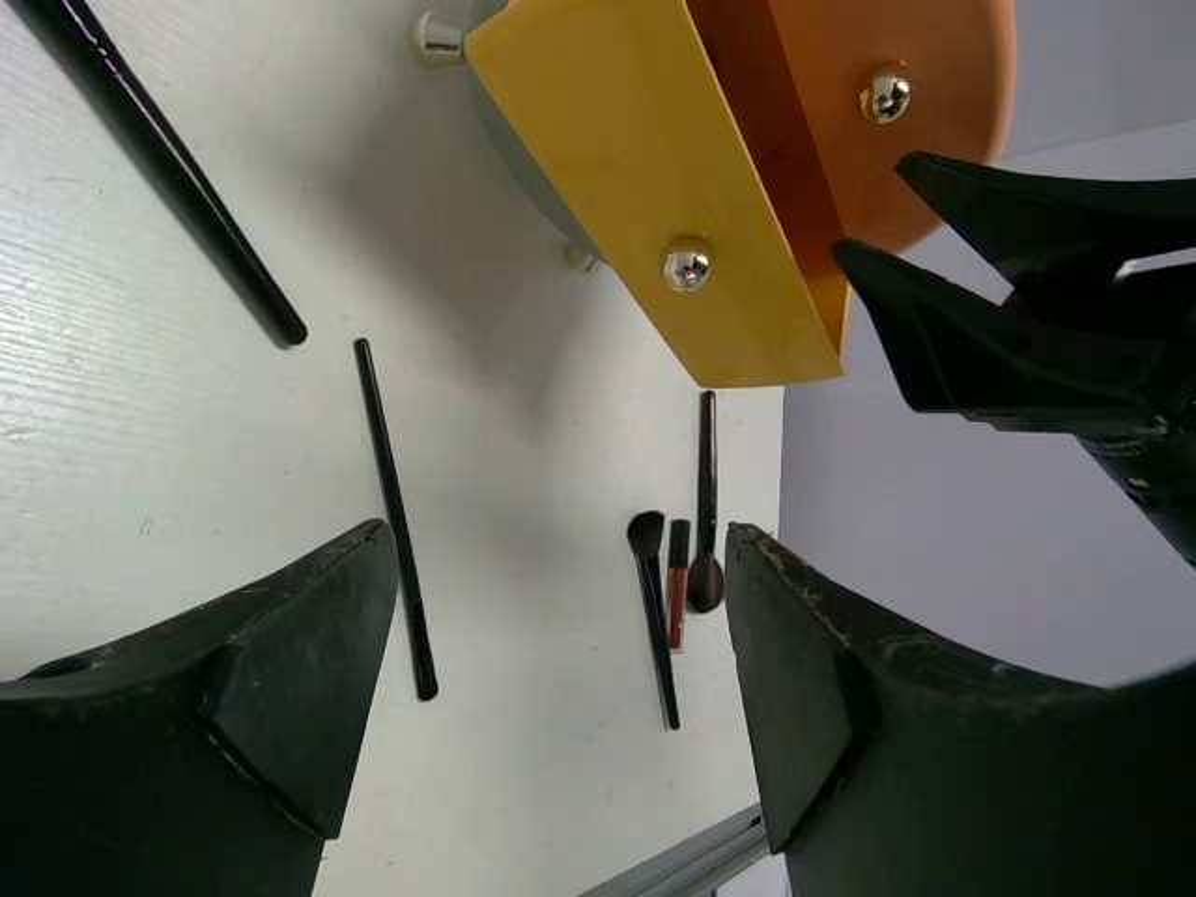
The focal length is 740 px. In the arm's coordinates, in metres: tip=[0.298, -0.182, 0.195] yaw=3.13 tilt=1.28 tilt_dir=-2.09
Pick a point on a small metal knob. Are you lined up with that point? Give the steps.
Small metal knob: at (686, 260)
Going straight down, the gripper lands at: (110, 535)
Offset right in the picture ≈ 0.143 m
Offset up in the picture ≈ 0.113 m
Picture right, in the arm's axes = (cos(yaw), sin(yaw)) = (cos(3.13), sin(3.13)) = (-1.000, 0.012)
Picture up, in the arm's axes = (-sin(yaw), cos(yaw)) = (-0.012, -1.000)
Move = offset right × picture right + offset up × picture up = 0.143 × (-1.000, 0.012) + 0.113 × (-0.012, -1.000) = (-0.144, -0.111) m
Goal = tip + move = (0.298, -0.182) + (-0.144, -0.111) = (0.154, -0.293) m
Length of the move = √((-0.144)² + (-0.111)²) = 0.182 m
Lined up (within 0.02 m)? 0.182 ≥ 0.02, so no
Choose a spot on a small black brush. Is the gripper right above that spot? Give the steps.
Small black brush: at (645, 533)
Going straight down, the gripper lands at: (110, 535)
Offset right in the picture ≈ 0.357 m
Offset up in the picture ≈ 0.003 m
Picture right, in the arm's axes = (cos(yaw), sin(yaw)) = (cos(3.13), sin(3.13)) = (-1.000, 0.012)
Picture up, in the arm's axes = (-sin(yaw), cos(yaw)) = (-0.012, -1.000)
Move = offset right × picture right + offset up × picture up = 0.357 × (-1.000, 0.012) + 0.003 × (-0.012, -1.000) = (-0.357, 0.001) m
Goal = tip + move = (0.298, -0.182) + (-0.357, 0.001) = (-0.059, -0.181) m
Length of the move = √((-0.357)² + 0.001²) = 0.357 m
Lined up (within 0.02 m)? 0.357 ≥ 0.02, so no
